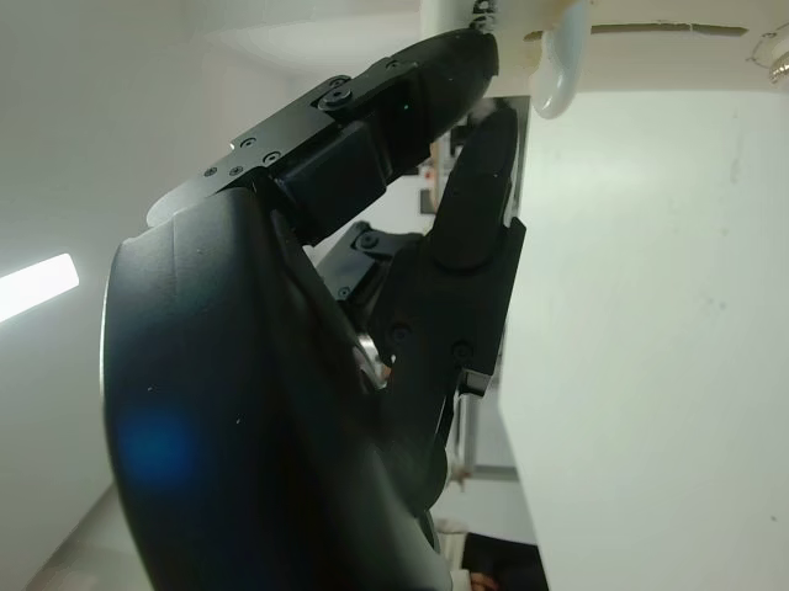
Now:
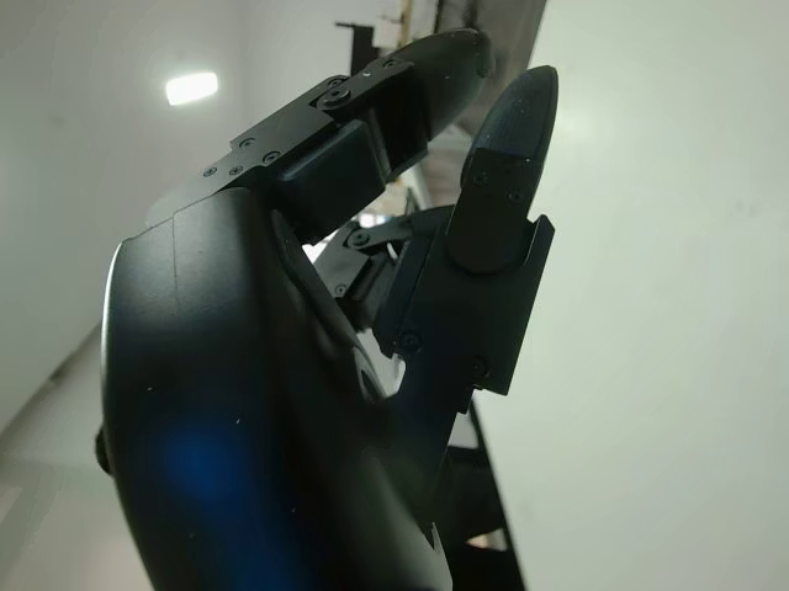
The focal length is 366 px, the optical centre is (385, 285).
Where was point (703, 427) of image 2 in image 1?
[720, 548]
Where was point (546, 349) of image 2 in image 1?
[577, 441]
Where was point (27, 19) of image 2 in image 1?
[125, 151]
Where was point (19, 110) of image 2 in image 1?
[117, 224]
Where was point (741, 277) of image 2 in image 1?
[726, 378]
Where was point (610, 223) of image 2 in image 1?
[609, 311]
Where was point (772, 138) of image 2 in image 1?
[725, 234]
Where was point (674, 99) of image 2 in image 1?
[639, 194]
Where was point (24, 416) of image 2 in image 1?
[100, 501]
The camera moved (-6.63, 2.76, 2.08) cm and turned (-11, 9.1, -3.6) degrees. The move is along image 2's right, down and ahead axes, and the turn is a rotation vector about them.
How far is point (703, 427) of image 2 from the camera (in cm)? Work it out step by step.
Same point in image 1: (720, 548)
Lens distortion: too large to triangulate
Depth by eye ≈ 26.0 cm
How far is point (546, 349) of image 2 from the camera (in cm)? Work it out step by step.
Same point in image 1: (577, 441)
Lens distortion: small
With the camera's turn undone = (577, 441) rotated by (11, -9.1, 3.6) degrees = (493, 365)
Disparity in x = 493 − 546 = -53 px
Pixels from centre = 493 − 385 = 108 px
Depth = (focal length × move right − pixels from centre × move ahead) ÷ disparity = (366 × (-6.63) − 108 × 2.08) ÷ (-53) = (-2426.58 − 224.64) ÷ (-53) = -2651.22 ÷ (-53) = 50.0 cm
